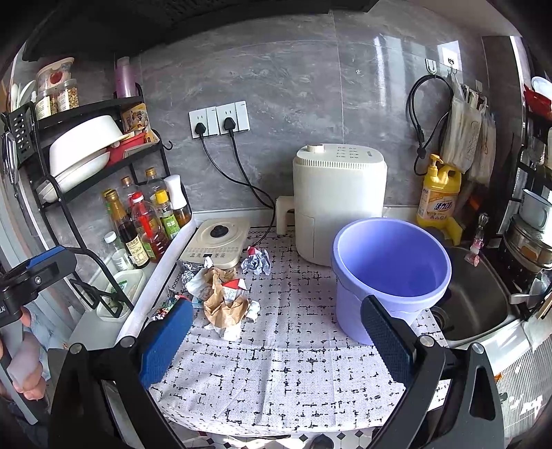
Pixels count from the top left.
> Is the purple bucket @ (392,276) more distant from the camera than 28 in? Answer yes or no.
No
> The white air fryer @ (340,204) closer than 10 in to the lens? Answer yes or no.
No
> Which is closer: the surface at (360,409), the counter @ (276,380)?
The surface at (360,409)
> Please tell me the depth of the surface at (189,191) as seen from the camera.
26.0 in
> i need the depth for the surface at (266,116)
20.2 in
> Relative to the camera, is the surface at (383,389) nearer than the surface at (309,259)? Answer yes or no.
Yes
